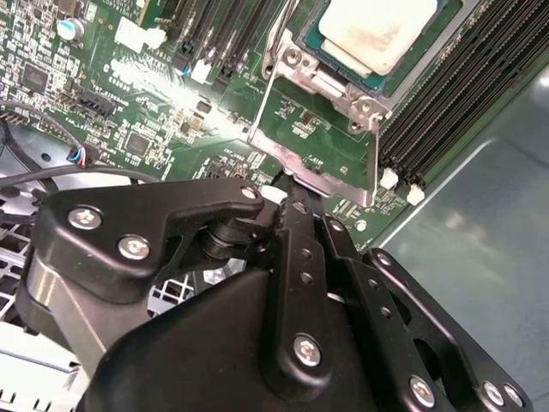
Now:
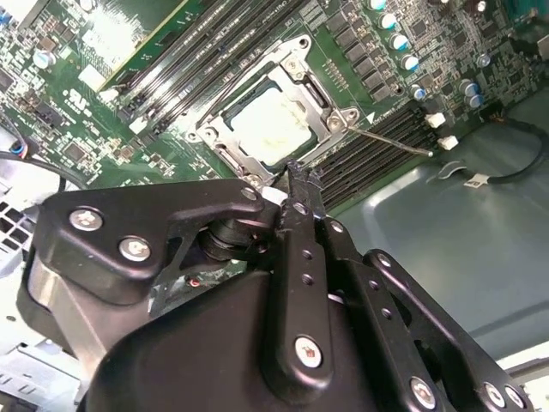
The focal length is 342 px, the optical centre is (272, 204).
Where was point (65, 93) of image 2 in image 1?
[106, 68]
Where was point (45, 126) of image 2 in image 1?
[97, 122]
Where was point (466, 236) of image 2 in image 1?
out of view
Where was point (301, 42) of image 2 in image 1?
out of view
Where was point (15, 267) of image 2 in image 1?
hidden
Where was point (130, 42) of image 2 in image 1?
out of view
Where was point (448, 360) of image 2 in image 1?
on the gripper
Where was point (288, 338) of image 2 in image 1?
on the gripper
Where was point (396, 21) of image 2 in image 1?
out of view
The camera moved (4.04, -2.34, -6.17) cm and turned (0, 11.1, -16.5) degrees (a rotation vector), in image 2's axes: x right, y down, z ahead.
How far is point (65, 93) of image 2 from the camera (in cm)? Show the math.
Match in image 1: (106, 68)
Lens distortion: small
Corrected for the turn = (106, 68) rotated by (0, -11.1, 16.5) degrees = (69, -3)
Shift in y = -3 - 93 = -96 px
Pixels from centre = -3 - 204 = -207 px
Depth = (focal length · move down - pixels from centre · move ahead) / shift = (342 · (-2.34) - (-207) · (-6.17)) / (-96) = (-800.28 - 1277.19) / (-96) = -2077.47 / (-96) = 21.6 cm
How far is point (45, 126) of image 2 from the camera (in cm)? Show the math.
Match in image 1: (97, 122)
Lens distortion: small
Corrected for the turn = (97, 122) rotated by (0, -11.1, 16.5) degrees = (40, 50)
Shift in y = 50 - 126 = -76 px
Pixels from centre = 50 - 204 = -154 px
Depth = (focal length · move down - pixels from centre · move ahead) / shift = (342 · (-2.34) - (-154) · (-6.17)) / (-76) = (-800.28 - 950.18) / (-76) = -1750.46 / (-76) = 23.0 cm
